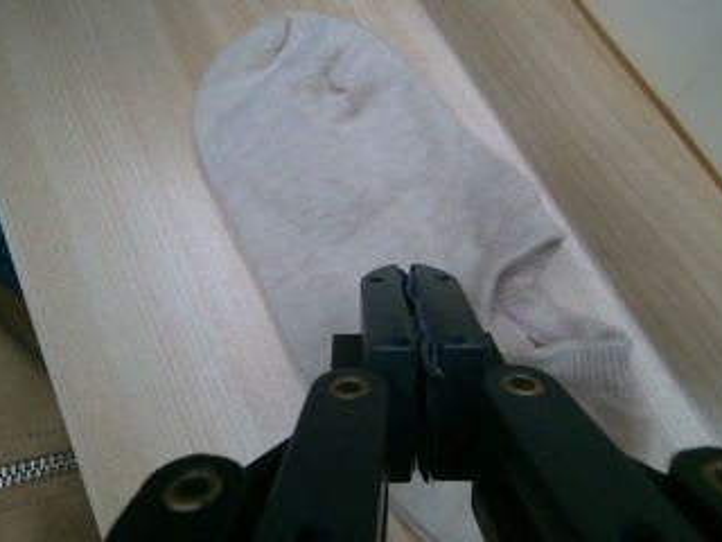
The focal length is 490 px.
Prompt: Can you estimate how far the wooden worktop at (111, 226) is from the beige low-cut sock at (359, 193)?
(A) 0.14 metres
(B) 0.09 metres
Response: (B)

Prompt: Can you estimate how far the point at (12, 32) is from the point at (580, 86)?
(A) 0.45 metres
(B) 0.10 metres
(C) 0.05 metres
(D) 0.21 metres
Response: (D)

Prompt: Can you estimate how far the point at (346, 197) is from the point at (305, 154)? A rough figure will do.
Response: 0.02 metres.

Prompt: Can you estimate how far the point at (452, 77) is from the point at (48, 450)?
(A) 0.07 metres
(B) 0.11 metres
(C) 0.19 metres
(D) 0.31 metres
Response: (C)

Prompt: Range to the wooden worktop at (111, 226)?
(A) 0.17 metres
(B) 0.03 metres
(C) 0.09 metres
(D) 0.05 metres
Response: (A)

